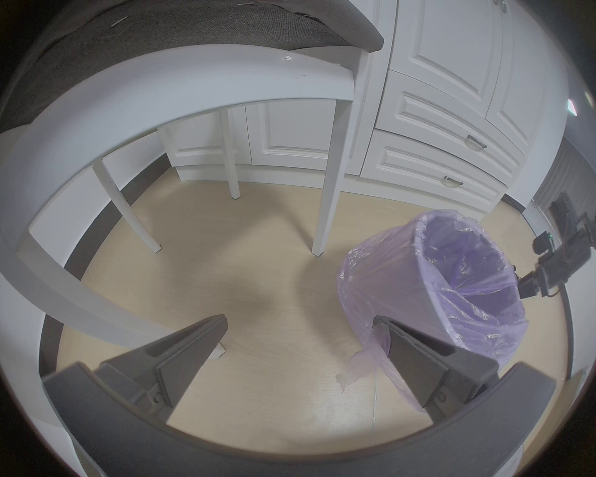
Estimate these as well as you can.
(1) Looking at this photo, what's the depth of the point at (x=266, y=277)?
Solution: 15.1 inches
(2) Looking at this photo, what's the depth of the point at (x=268, y=228)?
Solution: 18.9 inches
(3) Looking at this photo, what's the depth of the point at (x=244, y=95)?
Solution: 2.8 inches
(4) Looking at this photo, what's the depth of the point at (x=204, y=352)?
Solution: 2.6 inches
